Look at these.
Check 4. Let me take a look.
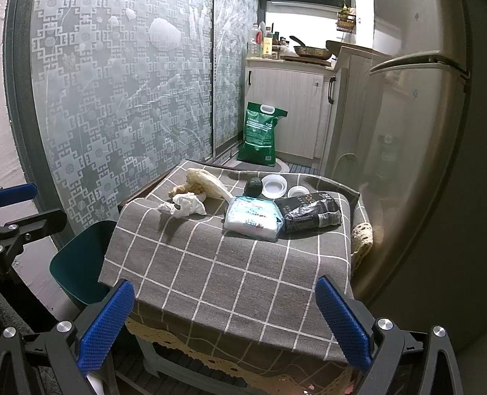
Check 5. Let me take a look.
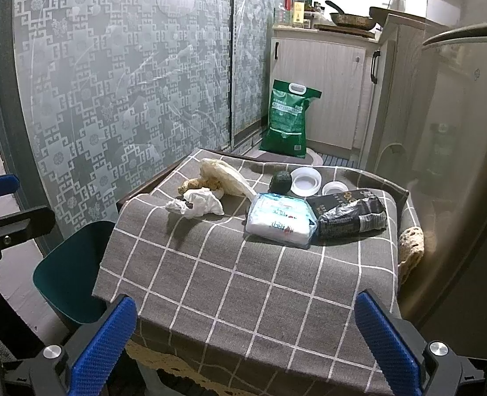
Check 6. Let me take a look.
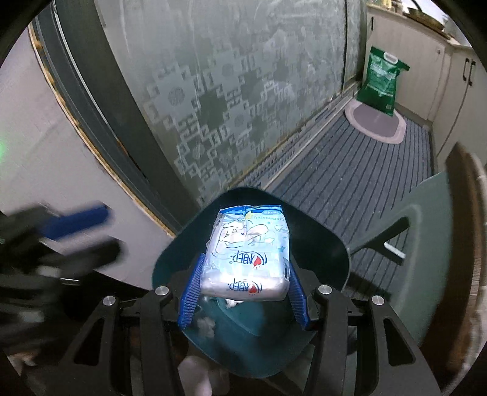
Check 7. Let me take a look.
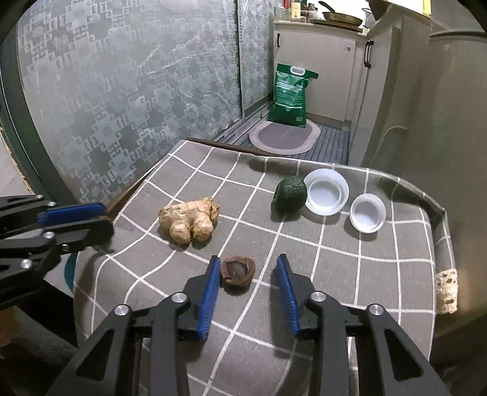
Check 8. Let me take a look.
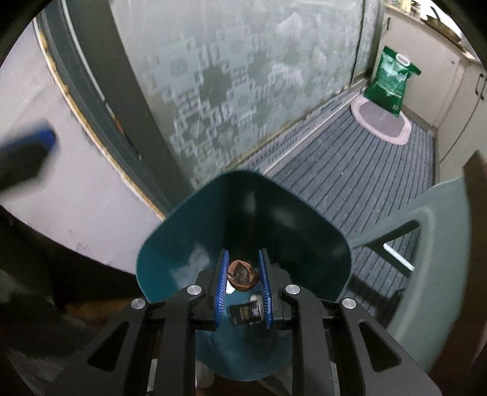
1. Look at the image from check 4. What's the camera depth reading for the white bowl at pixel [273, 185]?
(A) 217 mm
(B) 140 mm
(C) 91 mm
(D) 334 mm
(D) 334 mm
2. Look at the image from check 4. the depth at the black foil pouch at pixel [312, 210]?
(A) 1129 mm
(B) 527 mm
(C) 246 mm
(C) 246 mm
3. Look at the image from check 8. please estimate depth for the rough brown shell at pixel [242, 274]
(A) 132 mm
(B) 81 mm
(A) 132 mm
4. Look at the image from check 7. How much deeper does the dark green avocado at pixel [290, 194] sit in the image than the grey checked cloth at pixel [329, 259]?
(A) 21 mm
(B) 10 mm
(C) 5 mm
(A) 21 mm
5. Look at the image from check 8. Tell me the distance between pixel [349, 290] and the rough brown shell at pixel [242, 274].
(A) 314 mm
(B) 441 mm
(B) 441 mm
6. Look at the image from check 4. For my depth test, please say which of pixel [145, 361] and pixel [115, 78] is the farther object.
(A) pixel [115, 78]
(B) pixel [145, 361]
(A) pixel [115, 78]
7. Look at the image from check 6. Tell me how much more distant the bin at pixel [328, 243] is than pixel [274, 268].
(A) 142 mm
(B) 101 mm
(A) 142 mm
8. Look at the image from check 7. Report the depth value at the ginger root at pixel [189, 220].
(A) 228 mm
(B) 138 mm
(B) 138 mm
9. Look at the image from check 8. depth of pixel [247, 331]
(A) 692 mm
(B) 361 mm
(B) 361 mm
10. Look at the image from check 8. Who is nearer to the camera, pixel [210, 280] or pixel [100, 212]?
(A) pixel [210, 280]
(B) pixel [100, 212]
(A) pixel [210, 280]
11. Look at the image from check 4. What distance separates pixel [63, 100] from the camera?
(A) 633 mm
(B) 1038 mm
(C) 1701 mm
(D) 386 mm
(D) 386 mm
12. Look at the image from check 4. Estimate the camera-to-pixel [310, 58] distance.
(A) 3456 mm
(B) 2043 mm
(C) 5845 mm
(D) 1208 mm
(D) 1208 mm
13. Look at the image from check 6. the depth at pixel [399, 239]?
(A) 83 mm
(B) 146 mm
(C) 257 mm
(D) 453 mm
(D) 453 mm
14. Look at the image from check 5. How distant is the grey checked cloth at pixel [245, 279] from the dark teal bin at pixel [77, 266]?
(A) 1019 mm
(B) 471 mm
(B) 471 mm
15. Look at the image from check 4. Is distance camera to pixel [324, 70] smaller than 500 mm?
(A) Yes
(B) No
(B) No
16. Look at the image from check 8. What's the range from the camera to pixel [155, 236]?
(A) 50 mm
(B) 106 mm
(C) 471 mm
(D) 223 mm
(D) 223 mm
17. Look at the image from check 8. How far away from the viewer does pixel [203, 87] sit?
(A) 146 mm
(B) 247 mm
(B) 247 mm
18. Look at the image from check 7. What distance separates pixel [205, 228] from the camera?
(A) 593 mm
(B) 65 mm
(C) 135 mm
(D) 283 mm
(C) 135 mm
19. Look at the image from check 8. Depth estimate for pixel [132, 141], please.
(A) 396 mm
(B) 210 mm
(B) 210 mm
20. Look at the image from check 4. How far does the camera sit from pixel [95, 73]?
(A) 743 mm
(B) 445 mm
(B) 445 mm
